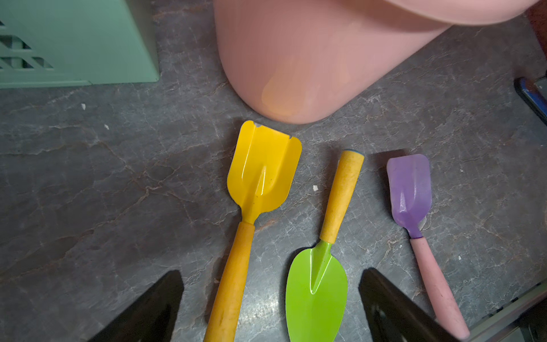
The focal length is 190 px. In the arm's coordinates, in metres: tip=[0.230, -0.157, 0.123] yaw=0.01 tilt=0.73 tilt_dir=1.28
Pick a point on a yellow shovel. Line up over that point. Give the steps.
Yellow shovel: at (266, 156)
Spot straight below the gripper: (246, 248)
Offset right in the image ≈ 0.023 m
Offset up in the image ≈ 0.091 m
Image right, in the arm's axes = (cos(yaw), sin(yaw)) = (cos(0.01), sin(0.01)) = (1.000, 0.010)
Image up, in the arm's axes = (-sin(yaw), cos(yaw)) = (-0.010, 1.000)
Move = offset right × image right + offset up × image up = 0.023 × (1.000, 0.010) + 0.091 × (-0.010, 1.000) = (0.022, 0.091) m
Target = tip + move = (0.230, -0.157) + (0.022, 0.091) = (0.252, -0.066) m
Length of the move = √(0.022² + 0.091²) = 0.094 m
Lined up before the move (within 0.02 m)? 0.094 ≥ 0.02, so no
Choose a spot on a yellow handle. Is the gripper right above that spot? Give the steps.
Yellow handle: at (350, 163)
Spot straight below the gripper: (246, 248)
Offset right in the image ≈ 0.114 m
Offset up in the image ≈ 0.082 m
Image right, in the arm's axes = (cos(yaw), sin(yaw)) = (cos(0.01), sin(0.01)) = (1.000, 0.010)
Image up, in the arm's axes = (-sin(yaw), cos(yaw)) = (-0.010, 1.000)
Move = offset right × image right + offset up × image up = 0.114 × (1.000, 0.010) + 0.082 × (-0.010, 1.000) = (0.113, 0.083) m
Target = tip + move = (0.230, -0.157) + (0.113, 0.083) = (0.343, -0.074) m
Length of the move = √(0.113² + 0.083²) = 0.140 m
Lined up (within 0.02 m)? 0.140 ≥ 0.02, so no
